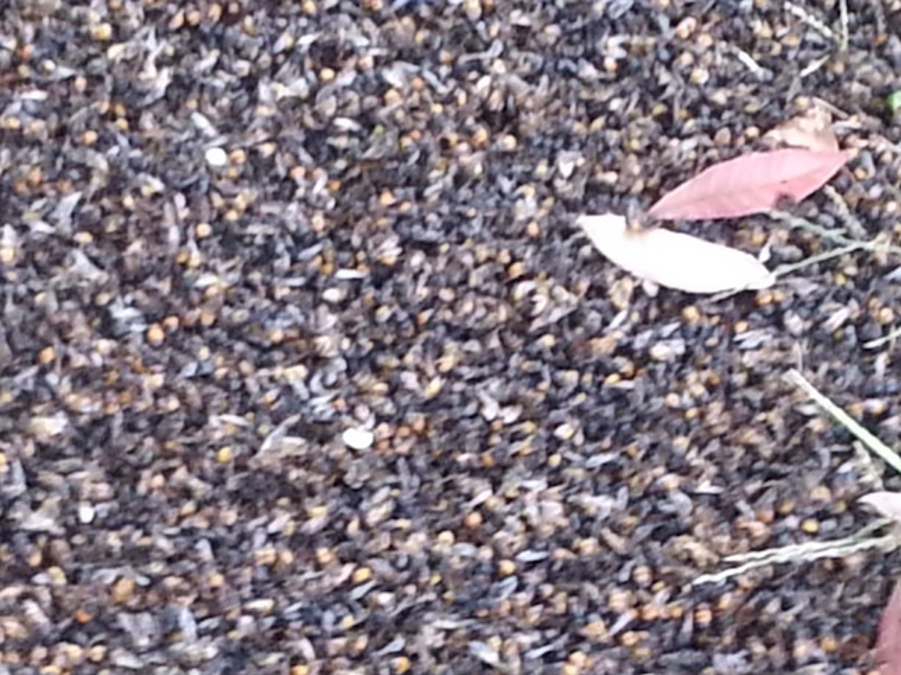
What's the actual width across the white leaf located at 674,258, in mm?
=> 15 mm.
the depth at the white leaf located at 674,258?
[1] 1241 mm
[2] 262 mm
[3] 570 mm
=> 3
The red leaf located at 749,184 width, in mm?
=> 16 mm.
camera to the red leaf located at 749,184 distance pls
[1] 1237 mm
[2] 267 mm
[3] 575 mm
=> 3
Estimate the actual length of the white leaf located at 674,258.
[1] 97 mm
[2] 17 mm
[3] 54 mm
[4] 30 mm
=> 3
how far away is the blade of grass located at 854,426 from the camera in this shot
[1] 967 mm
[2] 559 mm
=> 2
